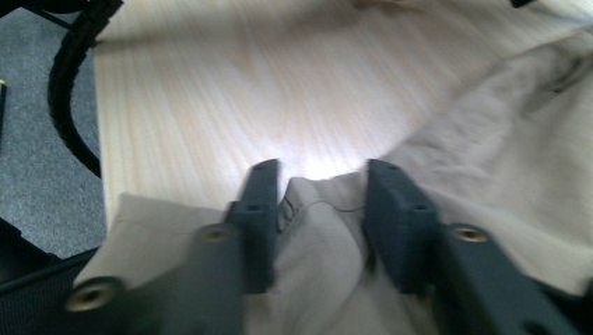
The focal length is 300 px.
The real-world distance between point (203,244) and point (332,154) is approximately 7 centimeters.
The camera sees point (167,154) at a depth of 13 centimeters.
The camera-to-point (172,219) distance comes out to 9 centimeters.
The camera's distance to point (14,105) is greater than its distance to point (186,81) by 91 centimeters.
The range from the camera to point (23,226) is 85 centimeters.
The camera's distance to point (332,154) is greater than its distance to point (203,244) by 6 centimeters.
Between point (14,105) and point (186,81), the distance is 131 centimeters.
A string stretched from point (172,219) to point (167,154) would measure 4 centimeters.
